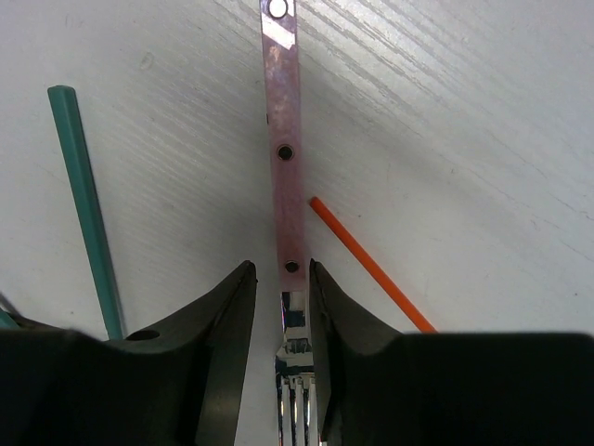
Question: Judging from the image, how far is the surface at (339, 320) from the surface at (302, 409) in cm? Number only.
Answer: 13.1

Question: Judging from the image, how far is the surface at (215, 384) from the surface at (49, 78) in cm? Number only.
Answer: 12.5

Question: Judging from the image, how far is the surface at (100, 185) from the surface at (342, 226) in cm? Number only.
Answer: 9.9

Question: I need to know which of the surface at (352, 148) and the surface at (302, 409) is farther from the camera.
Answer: surface at (302, 409)

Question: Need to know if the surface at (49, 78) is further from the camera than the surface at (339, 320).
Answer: Yep

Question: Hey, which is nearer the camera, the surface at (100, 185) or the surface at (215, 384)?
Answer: surface at (215, 384)

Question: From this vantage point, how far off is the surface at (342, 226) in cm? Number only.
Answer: 15.2

